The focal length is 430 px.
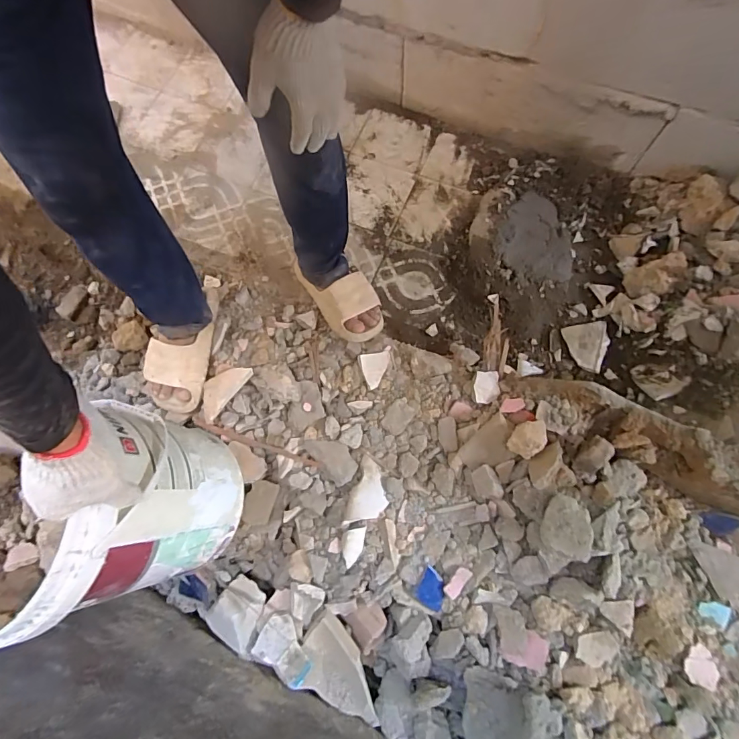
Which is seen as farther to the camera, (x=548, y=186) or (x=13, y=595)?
(x=548, y=186)

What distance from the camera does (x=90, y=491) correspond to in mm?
443

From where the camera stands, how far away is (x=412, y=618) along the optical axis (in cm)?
77.4

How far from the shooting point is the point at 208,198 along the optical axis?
105.6 centimetres

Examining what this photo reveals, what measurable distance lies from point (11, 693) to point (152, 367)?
52.3cm

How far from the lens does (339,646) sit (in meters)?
0.769

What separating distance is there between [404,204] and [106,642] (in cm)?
101.1

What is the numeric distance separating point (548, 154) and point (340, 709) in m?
1.251

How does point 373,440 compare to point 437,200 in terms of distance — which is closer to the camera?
point 373,440

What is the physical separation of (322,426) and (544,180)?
30.86 inches

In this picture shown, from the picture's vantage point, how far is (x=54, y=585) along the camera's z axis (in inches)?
18.28

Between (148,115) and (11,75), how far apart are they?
2.843ft

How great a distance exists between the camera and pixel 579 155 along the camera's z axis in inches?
39.78

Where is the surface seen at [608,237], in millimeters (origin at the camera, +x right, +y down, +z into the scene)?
(537, -298, 962)

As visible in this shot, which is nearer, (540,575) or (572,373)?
(540,575)

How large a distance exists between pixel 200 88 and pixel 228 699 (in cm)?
139.5

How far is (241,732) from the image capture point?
57.5 cm

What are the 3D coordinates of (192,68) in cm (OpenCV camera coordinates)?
(-49.7, -84.5, 120.0)

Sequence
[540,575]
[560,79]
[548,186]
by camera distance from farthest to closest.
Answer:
1. [548,186]
2. [560,79]
3. [540,575]

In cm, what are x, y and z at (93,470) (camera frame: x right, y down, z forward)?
(-28.6, 10.5, 44.3)

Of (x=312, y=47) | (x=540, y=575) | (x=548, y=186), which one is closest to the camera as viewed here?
(x=312, y=47)

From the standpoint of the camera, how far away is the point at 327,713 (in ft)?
2.358

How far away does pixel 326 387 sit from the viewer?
84.4 cm
